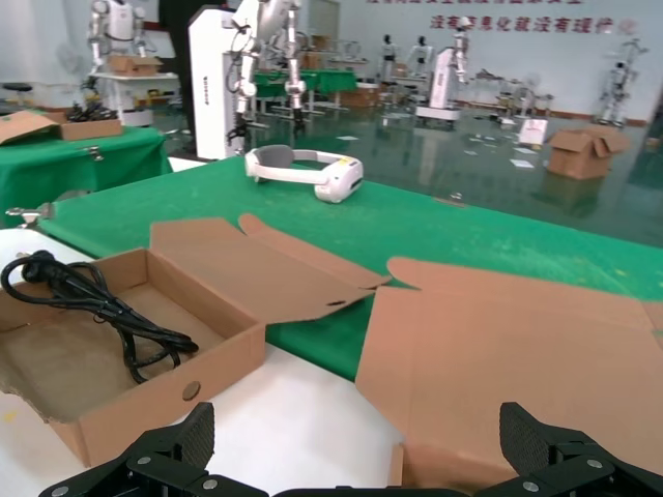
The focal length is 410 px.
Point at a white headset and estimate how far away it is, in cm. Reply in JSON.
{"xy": [339, 180], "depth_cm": 77.6}
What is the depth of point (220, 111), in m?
2.276
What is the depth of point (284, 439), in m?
0.349
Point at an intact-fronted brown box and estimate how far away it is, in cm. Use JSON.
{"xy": [583, 152], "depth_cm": 285.2}
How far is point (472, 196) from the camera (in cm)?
271.7
